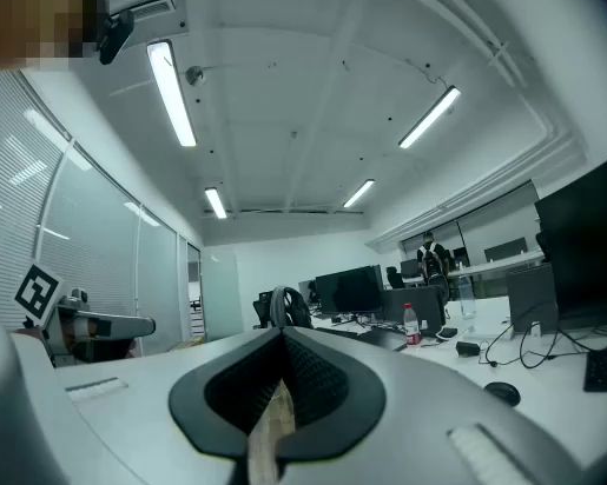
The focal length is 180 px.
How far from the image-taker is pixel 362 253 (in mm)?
5529

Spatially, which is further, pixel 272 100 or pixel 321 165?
pixel 321 165

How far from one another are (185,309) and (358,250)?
4.901 m

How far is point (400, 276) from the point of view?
3.759m

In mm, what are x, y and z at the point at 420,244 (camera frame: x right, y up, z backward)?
(3127, -51, -4393)

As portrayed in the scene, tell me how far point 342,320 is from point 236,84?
9.939ft

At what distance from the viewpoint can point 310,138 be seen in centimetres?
267.5

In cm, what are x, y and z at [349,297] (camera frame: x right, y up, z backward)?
(39.2, -46.0, -145.9)

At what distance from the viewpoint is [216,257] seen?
432.4 cm

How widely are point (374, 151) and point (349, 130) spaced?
87.6 centimetres

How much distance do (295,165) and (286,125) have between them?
975 millimetres

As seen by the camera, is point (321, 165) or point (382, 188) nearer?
point (321, 165)

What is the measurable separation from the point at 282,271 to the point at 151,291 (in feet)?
10.698

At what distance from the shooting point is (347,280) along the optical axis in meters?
1.488

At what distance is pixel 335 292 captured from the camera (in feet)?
5.151

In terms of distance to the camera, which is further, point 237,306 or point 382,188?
point 382,188

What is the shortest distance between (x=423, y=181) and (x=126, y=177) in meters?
5.399

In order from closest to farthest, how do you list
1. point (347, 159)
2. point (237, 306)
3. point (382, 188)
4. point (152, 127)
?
point (152, 127)
point (347, 159)
point (237, 306)
point (382, 188)

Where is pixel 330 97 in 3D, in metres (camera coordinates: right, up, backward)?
(0.439, 2.074, -2.126)

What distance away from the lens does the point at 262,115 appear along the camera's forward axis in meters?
2.285

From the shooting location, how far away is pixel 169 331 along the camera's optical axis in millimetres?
1988

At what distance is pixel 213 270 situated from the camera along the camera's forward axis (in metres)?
4.187

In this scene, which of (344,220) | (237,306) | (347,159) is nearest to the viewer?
(347,159)
